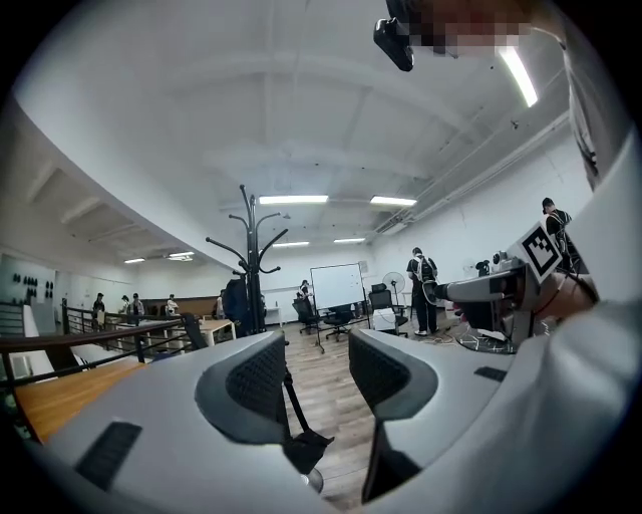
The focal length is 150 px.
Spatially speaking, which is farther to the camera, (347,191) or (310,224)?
(310,224)

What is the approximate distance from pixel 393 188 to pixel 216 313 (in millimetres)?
6211

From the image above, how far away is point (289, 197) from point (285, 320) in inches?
176.90

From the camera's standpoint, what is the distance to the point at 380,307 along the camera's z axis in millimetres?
2862

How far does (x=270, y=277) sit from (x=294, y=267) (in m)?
0.998

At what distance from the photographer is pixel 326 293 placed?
3.141 metres

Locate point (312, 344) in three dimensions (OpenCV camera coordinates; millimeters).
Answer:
(-100, 2012, 3199)

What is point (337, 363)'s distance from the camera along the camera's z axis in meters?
2.160

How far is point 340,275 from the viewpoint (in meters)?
3.355

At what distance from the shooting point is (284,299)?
5.486 m

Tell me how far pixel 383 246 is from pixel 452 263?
2724 mm

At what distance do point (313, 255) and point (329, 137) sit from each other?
4.084 metres

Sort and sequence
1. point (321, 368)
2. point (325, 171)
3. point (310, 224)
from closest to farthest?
point (321, 368)
point (325, 171)
point (310, 224)

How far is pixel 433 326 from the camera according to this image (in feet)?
7.719

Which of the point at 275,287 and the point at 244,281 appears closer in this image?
the point at 244,281

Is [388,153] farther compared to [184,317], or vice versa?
[388,153]

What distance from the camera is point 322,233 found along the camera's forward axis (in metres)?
5.566

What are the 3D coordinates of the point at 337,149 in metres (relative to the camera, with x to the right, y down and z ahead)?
(0.391, -2.048, 2.500)

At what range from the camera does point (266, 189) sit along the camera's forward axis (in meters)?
3.169

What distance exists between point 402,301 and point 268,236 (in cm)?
500.5

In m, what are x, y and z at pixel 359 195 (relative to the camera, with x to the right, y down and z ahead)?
(1.163, -1.691, 3.876)

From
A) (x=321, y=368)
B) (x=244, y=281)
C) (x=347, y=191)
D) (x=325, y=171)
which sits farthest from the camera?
(x=347, y=191)

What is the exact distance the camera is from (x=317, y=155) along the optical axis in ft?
8.453
